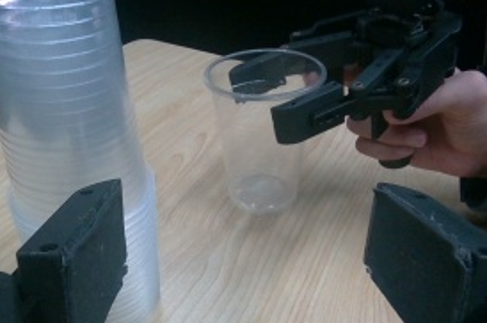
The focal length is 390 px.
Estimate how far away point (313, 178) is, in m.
0.361
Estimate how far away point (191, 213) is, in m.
0.315
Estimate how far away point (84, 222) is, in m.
0.078
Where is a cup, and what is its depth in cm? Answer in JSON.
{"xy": [256, 78], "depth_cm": 25.9}
